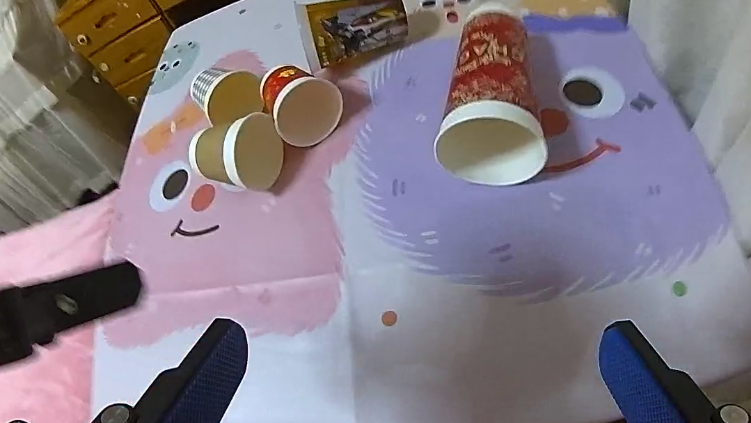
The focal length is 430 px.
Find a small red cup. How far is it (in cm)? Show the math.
Position in the image: (301, 105)
Opposite edges: (282, 141), (313, 74)
Size in pixels = √((313 - 282)² + (141 - 74)²) = 74 px
Actual size ≈ 7.7 cm
Depth = focal length · actual size / size in pixels = 430 · 7.7 / 74 = 44.7 cm
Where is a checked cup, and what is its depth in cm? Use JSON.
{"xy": [221, 91], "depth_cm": 44.7}
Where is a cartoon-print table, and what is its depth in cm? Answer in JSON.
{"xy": [440, 356], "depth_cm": 33.7}
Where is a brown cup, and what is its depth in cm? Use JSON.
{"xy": [239, 150], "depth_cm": 39.9}
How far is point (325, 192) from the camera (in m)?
0.430
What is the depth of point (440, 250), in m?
0.378
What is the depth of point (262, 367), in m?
0.358
